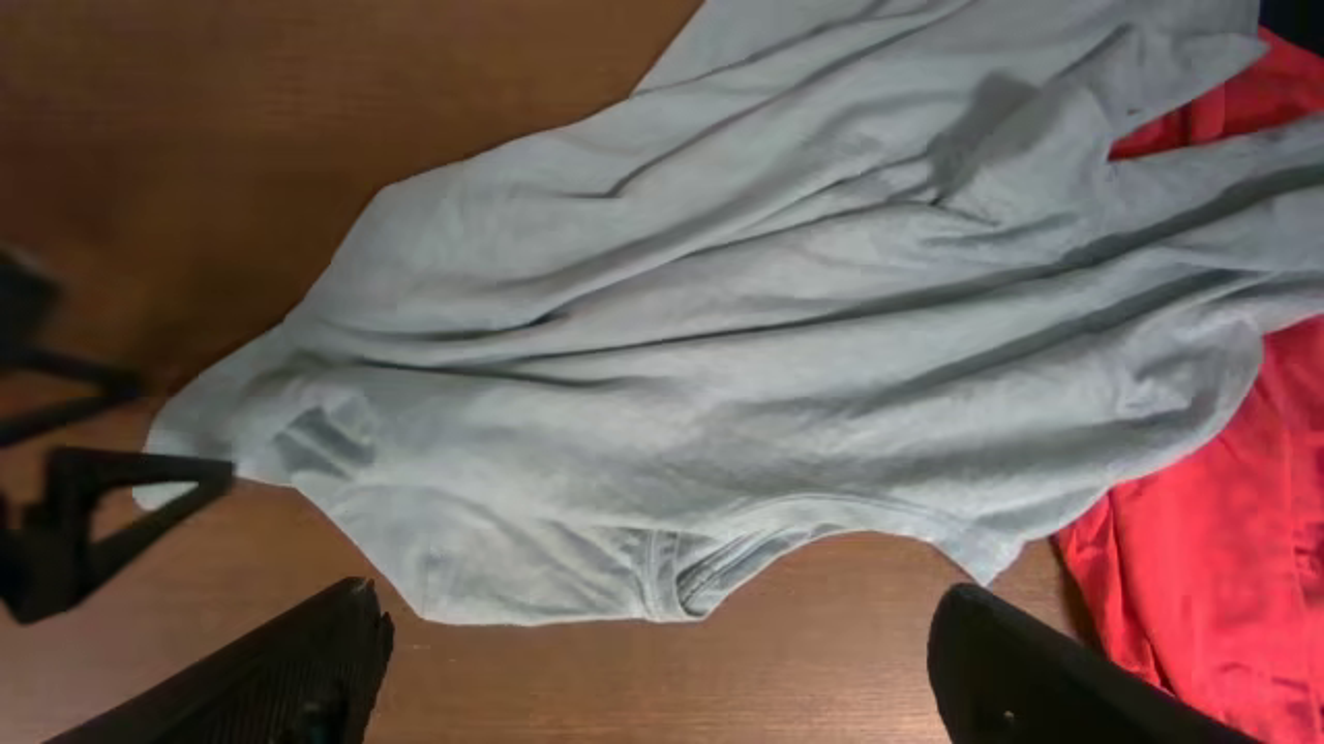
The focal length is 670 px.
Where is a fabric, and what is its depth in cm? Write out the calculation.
Location: (801, 306)
Edges: (661, 84), (828, 531)
Size in pixels = √((828 − 661)² + (531 − 84)²) = 477 px
True size ≈ 28.1 cm
Depth = focal length × true size ÷ size in pixels = 670 × 28.1 ÷ 477 = 39.5 cm
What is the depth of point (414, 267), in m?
0.39
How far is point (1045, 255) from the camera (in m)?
0.38
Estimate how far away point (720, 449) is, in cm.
36.9
